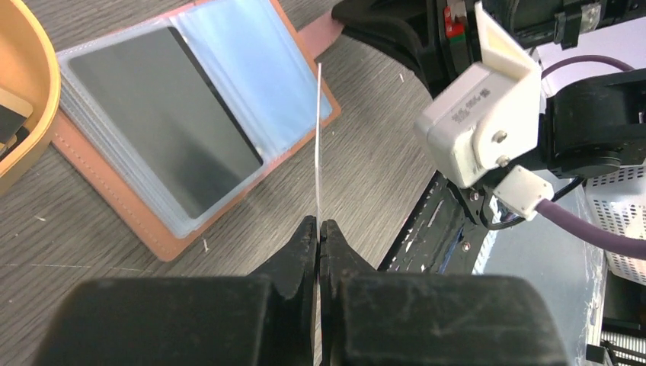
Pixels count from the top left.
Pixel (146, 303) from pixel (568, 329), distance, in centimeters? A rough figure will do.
about 70 cm
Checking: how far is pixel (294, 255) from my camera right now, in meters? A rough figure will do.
about 0.10 m
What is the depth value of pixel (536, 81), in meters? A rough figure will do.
about 0.13 m
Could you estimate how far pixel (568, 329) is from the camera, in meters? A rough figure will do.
about 0.54 m
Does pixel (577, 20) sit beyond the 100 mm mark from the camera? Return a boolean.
true
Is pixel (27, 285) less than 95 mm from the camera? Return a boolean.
false
